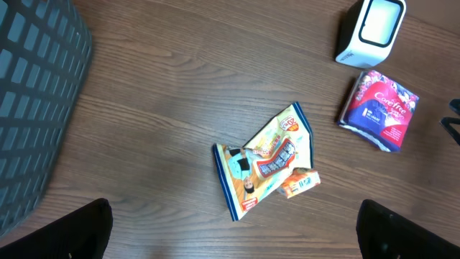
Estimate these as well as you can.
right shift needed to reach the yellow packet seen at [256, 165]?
Yep.
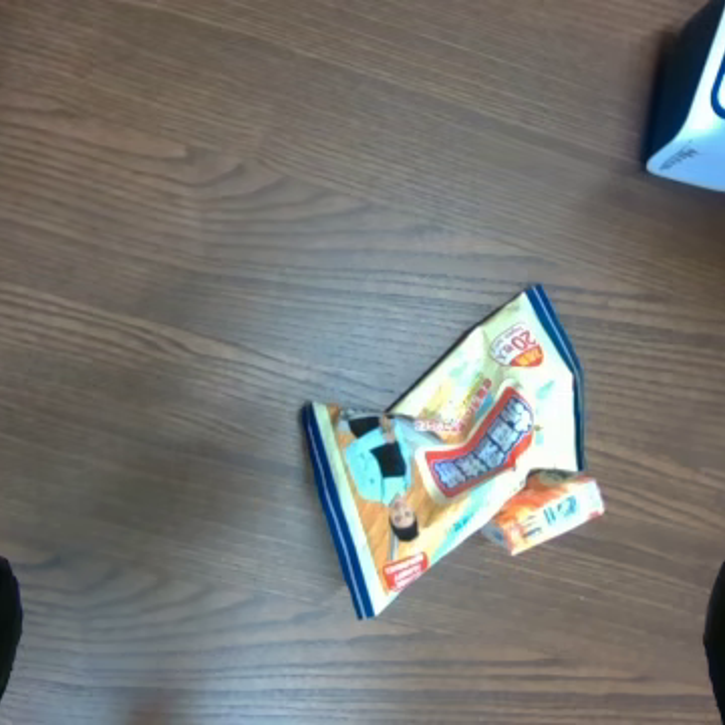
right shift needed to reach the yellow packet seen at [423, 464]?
Yep.
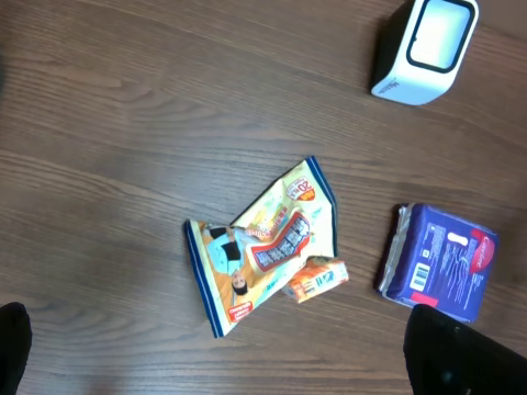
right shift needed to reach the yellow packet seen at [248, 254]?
Yep.
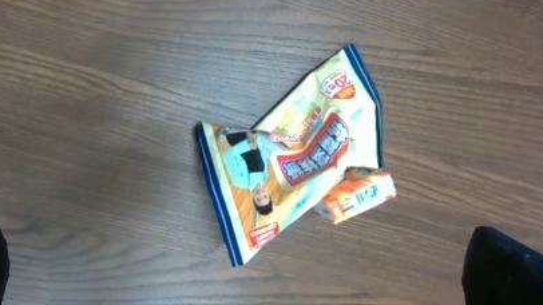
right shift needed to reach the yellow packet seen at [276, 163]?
Yep.
